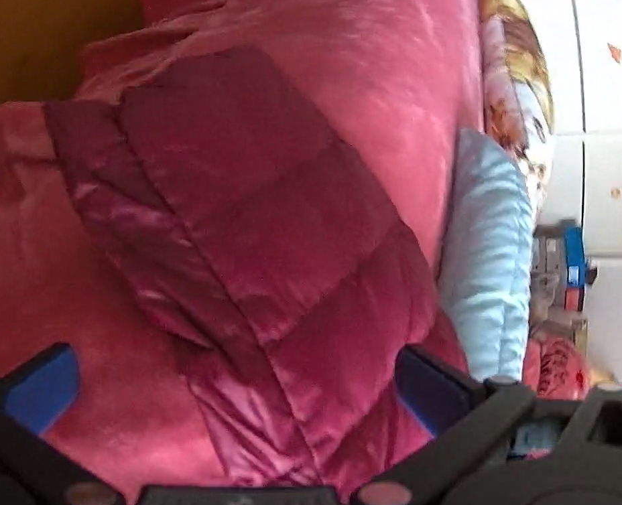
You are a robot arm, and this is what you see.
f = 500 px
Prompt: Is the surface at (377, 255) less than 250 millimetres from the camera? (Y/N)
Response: Y

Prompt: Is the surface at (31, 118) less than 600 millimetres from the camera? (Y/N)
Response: Y

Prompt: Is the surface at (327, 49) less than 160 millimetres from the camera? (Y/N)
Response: N

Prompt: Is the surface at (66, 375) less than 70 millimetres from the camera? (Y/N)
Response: N

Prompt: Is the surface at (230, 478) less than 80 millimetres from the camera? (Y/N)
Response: N

